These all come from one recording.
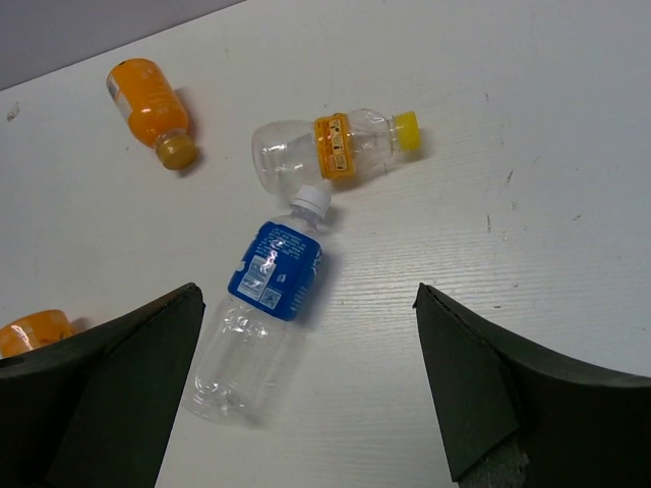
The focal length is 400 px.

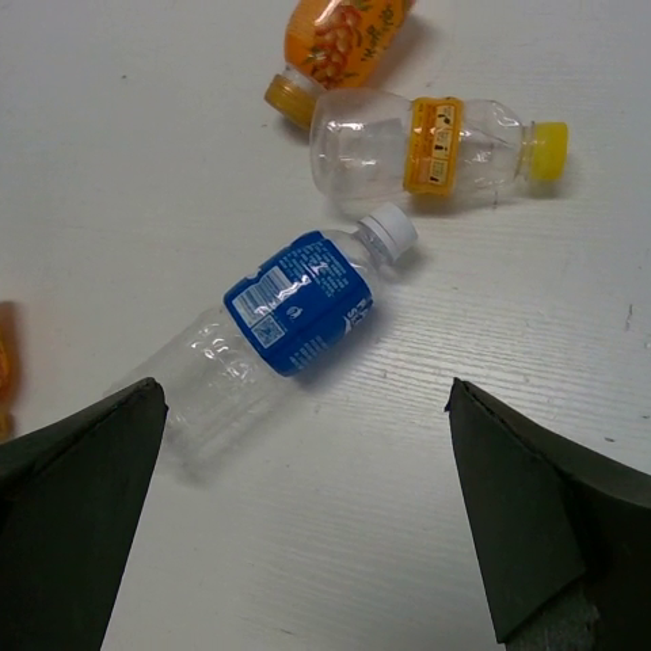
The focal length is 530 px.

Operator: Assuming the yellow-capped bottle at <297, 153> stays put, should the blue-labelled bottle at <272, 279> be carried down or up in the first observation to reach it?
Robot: up
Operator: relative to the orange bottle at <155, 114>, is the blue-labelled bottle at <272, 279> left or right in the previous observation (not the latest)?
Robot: right
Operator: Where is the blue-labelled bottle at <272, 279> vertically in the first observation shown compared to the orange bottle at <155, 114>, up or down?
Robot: down
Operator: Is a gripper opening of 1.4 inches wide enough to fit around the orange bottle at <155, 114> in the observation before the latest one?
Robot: no
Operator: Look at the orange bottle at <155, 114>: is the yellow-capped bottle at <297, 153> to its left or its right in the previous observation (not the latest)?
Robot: right
